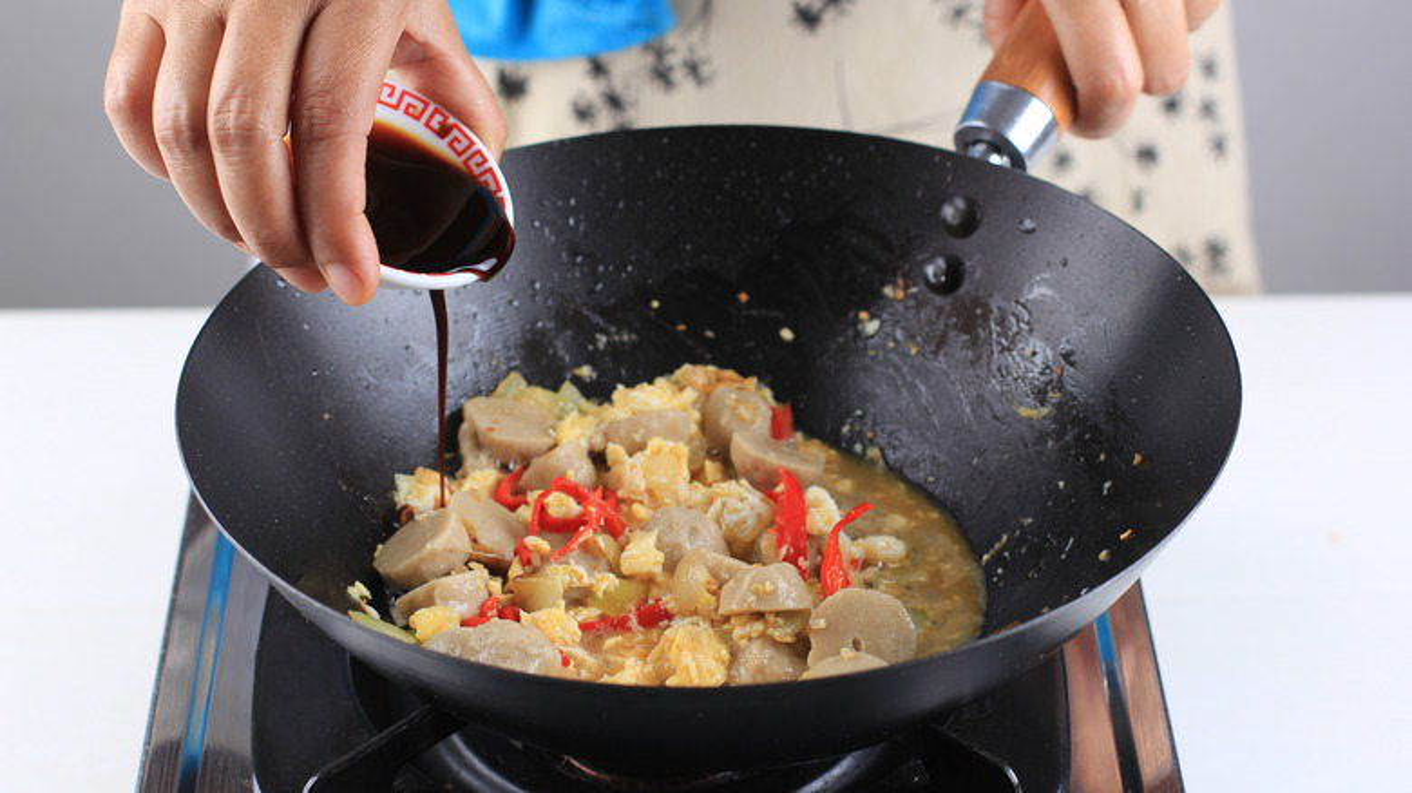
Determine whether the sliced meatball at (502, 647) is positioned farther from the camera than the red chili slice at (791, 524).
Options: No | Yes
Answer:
No
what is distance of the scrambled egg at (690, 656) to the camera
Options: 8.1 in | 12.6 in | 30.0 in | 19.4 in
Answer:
19.4 in
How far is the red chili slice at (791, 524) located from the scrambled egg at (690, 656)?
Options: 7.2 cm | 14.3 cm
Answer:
7.2 cm
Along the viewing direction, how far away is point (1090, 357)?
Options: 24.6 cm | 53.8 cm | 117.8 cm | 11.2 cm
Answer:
53.8 cm
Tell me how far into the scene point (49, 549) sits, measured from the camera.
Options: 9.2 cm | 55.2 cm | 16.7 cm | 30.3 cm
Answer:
55.2 cm
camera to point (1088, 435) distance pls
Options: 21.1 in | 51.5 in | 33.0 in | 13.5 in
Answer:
21.1 in
